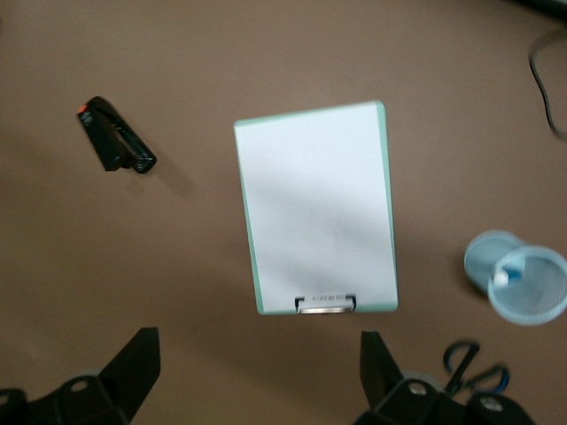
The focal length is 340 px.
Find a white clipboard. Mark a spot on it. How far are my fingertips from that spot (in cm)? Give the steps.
Where the fingertips would meet: pixel (263, 338), depth ≈ 16.4 cm
White clipboard: pixel (315, 172), depth ≈ 51.2 cm
Forward = object depth − fingertip depth = 51.2 − 16.4 = 34.8 cm
Right of the fingertips ≈ 5.6 cm
Down from the fingertips ≈ -12.2 cm
Total distance = √(forward² + right² + down²) = √(34.8² + 5.6² + (-12.2)²) = 37.3 cm
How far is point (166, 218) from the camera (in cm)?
56.7
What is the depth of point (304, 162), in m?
0.513
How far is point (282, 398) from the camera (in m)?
0.579
